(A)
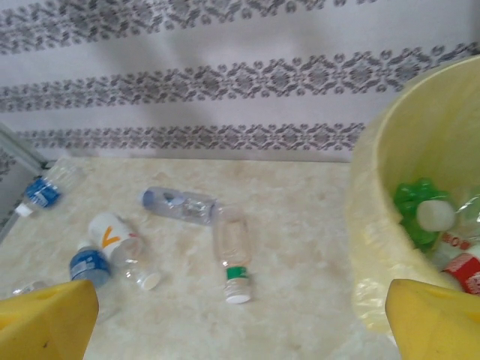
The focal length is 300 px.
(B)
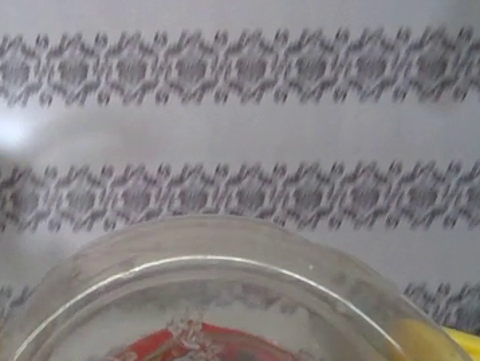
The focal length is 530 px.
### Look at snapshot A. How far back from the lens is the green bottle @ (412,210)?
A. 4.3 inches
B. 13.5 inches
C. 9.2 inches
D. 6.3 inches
B

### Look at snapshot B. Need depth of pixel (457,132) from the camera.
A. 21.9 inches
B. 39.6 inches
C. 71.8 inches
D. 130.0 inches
A

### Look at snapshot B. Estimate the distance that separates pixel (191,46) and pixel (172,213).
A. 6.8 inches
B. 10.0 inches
A

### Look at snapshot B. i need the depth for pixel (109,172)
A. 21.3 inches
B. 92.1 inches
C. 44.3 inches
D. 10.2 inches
A

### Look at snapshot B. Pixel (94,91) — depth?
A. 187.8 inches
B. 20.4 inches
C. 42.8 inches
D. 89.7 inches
B

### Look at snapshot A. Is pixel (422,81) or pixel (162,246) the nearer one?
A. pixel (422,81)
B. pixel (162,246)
A

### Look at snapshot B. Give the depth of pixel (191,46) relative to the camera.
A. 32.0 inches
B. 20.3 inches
B

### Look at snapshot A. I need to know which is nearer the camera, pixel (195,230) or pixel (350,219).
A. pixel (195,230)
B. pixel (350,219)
B

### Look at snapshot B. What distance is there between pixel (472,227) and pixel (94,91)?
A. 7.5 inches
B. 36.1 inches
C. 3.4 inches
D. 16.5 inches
D

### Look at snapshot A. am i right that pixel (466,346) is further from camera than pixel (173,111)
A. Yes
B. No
B

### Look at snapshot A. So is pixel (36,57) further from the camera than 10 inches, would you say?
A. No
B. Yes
B

